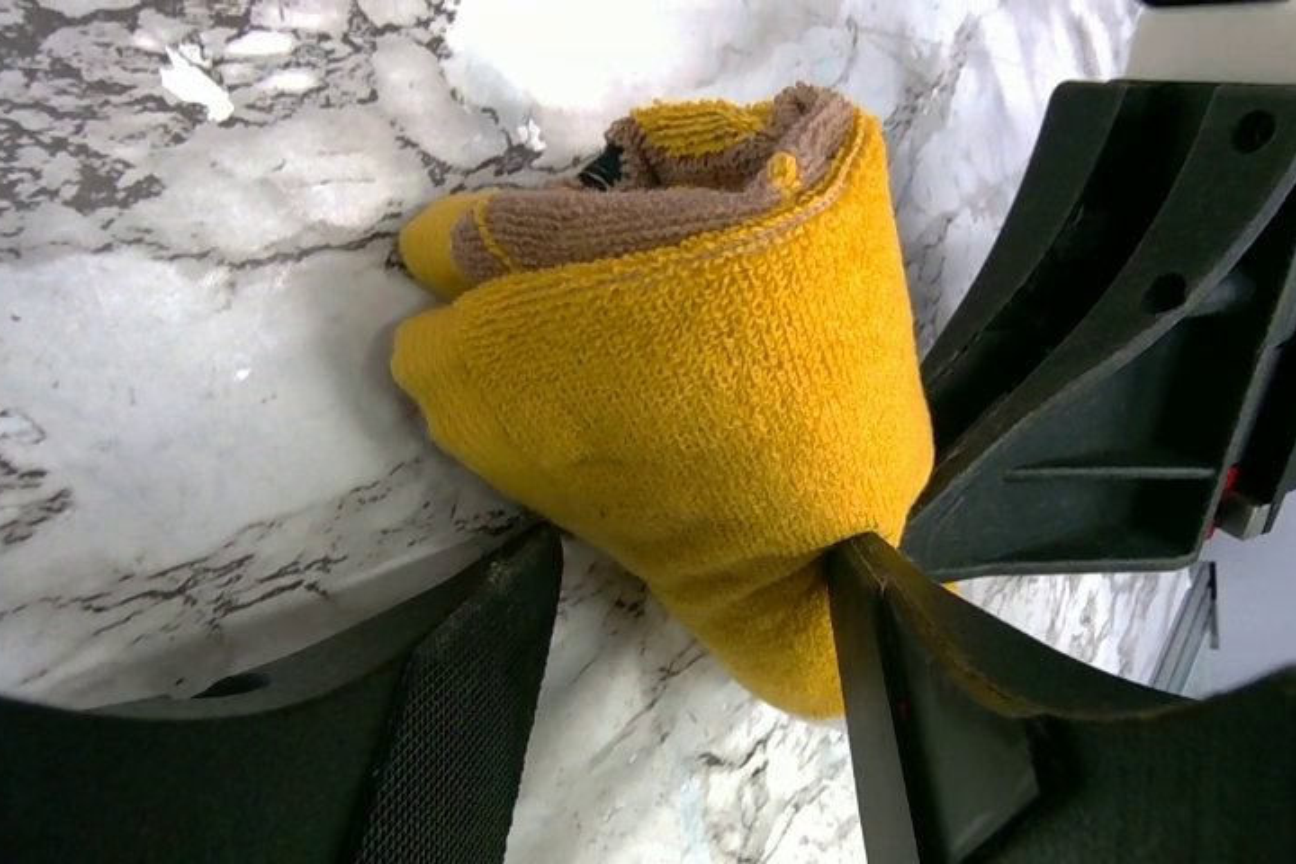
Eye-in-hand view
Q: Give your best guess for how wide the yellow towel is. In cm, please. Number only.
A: 7.6
